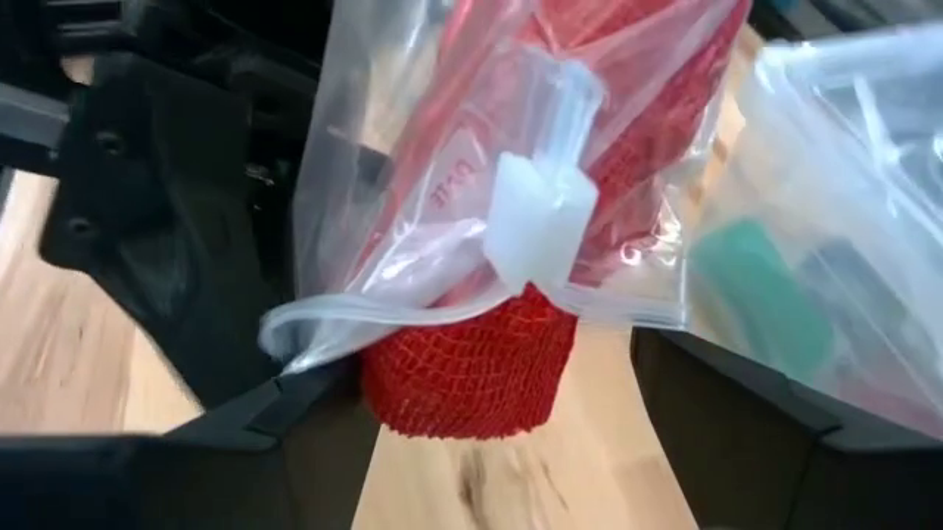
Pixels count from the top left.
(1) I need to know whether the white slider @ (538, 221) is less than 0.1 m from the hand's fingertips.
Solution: yes
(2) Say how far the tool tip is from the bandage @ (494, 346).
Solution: 2 cm
